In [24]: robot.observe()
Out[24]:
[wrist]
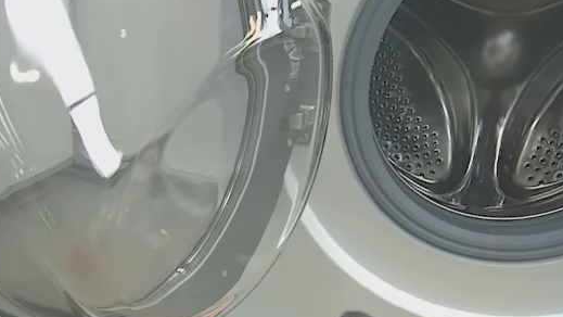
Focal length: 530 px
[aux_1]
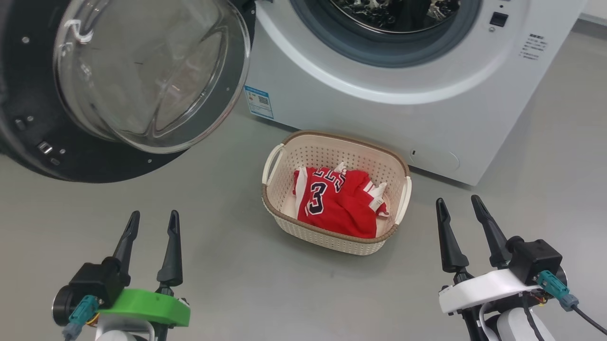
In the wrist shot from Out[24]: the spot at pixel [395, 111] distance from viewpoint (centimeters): 59.0
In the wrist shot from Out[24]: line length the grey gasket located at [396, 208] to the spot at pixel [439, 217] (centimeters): 4.8
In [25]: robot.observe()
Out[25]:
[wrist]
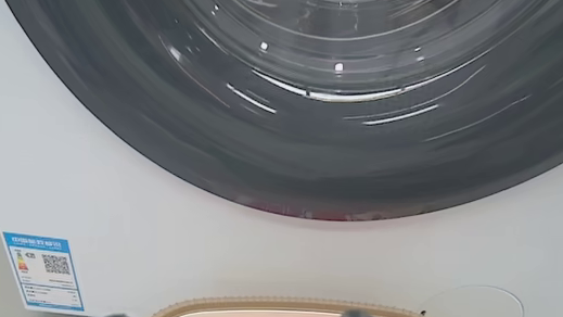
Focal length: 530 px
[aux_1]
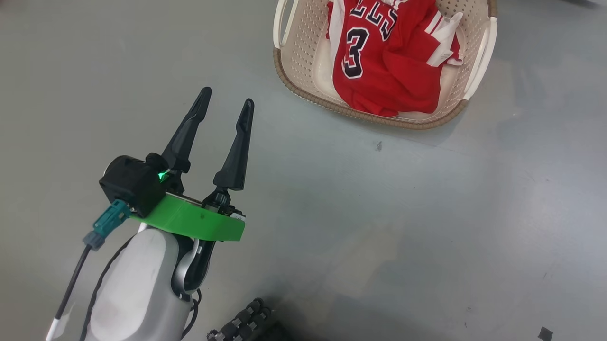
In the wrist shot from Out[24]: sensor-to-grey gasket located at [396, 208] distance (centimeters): 61.9
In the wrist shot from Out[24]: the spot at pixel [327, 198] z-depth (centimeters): 63.0
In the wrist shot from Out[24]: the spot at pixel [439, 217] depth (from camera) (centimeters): 61.3
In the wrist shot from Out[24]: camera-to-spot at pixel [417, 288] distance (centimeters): 63.0
